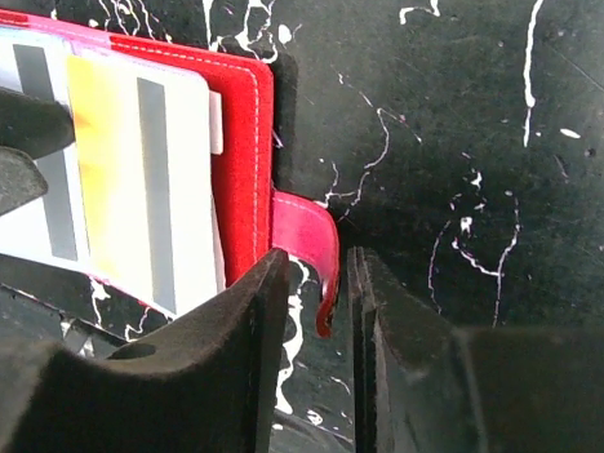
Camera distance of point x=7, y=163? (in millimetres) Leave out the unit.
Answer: 135
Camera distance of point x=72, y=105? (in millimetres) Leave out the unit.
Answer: 178
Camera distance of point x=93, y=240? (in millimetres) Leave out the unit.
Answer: 200
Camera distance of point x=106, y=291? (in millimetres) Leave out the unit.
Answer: 229
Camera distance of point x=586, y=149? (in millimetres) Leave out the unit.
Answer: 115
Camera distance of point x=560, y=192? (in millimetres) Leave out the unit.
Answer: 122
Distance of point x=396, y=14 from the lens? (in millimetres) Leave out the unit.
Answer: 123
